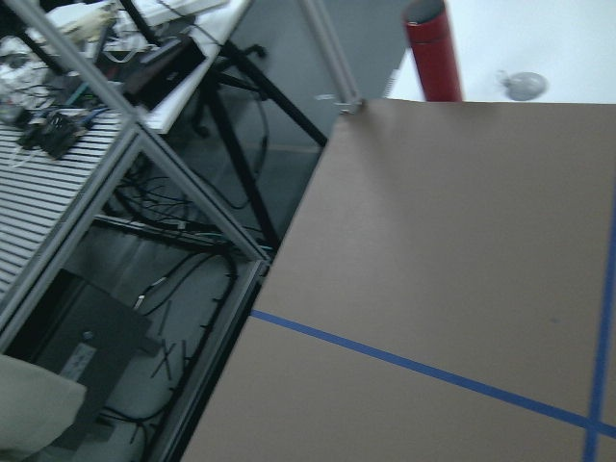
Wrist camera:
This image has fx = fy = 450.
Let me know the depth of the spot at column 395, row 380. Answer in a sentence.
The range from the camera to the spot at column 395, row 380 is 49.7 cm.
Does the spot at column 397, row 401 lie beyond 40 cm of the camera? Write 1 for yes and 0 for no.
1
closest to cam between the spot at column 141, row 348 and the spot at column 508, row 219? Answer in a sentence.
Between the spot at column 141, row 348 and the spot at column 508, row 219, the one closer to the camera is the spot at column 508, row 219.
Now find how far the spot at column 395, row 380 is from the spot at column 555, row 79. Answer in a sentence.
The estimated distance from the spot at column 395, row 380 to the spot at column 555, row 79 is 57.9 cm.
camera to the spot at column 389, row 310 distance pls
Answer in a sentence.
The camera's distance to the spot at column 389, row 310 comes out to 54.4 cm.
